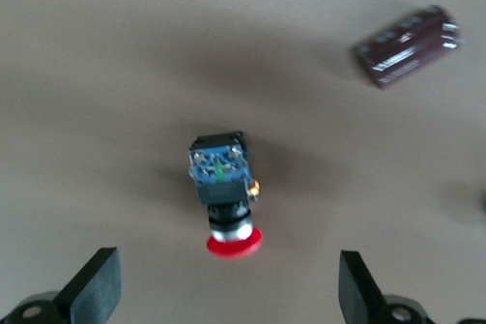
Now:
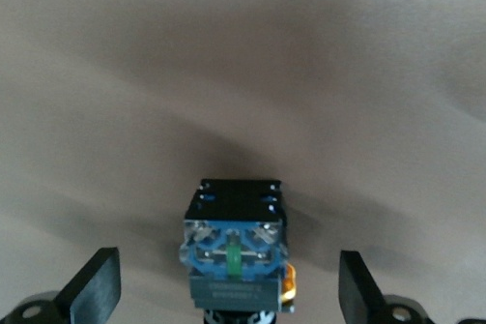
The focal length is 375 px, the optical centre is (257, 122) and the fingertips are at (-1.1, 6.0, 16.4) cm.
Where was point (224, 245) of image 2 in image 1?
[213, 164]
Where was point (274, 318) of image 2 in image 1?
[249, 210]
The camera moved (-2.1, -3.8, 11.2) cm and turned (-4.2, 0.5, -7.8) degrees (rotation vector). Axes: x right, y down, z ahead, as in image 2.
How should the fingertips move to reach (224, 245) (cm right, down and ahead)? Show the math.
Same point in image 1: (213, 164)
Lens distortion: small
Corrected for the turn = (213, 164) rotated by (4.2, -0.5, 7.8) degrees = (206, 130)
Parallax in y = 130 − 245 = -115 px
Pixels from centre = 130 − 122 = 8 px
Depth = (focal length × move down − pixels from centre × move ahead) ÷ parallax = (375 × (-3.8) − 8 × 11.2) ÷ (-115) = (-1425 − 89.6) ÷ (-115) = -1514.6 ÷ (-115) = 13.2 cm
Right of the camera = (x − centre x) × depth ÷ focal length = (224 − 257) × 13.2 ÷ 375 = -1.2 cm
Down from the camera = (y − centre y) × depth ÷ focal length = (245 − 122) × 13.2 ÷ 375 = 4.3 cm
Offset = (right, down, depth) − fingertips = (-1.2, 4.3, 13.2) − (-1.1, 6.0, 16.4) = (-0.1, -1.7, -3.2) cm
Between the fingers? no
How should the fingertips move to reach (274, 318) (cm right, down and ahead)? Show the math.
Same point in image 1: (249, 210)
Lens distortion: small
Corrected for the turn = (249, 210) rotated by (4.2, -0.5, 7.8) degrees = (236, 179)
Parallax in y = 179 − 318 = -139 px
Pixels from centre = 179 − 122 = 57 px
Depth = (focal length × move down − pixels from centre × move ahead) ÷ parallax = (375 × (-3.8) − 57 × 11.2) ÷ (-139) = (-1425 − 638.4) ÷ (-139) = -2063.4 ÷ (-139) = 14.8 cm
Right of the camera = (x − centre x) × depth ÷ focal length = (274 − 257) × 14.8 ÷ 375 = 0.7 cm
Down from the camera = (y − centre y) × depth ÷ focal length = (318 − 122) × 14.8 ÷ 375 = 7.7 cm
Offset = (right, down, depth) − fingertips = (0.7, 7.7, 14.8) − (-1.1, 6.0, 16.4) = (1.8, 1.7, -1.6) cm
Between the fingers? maybe
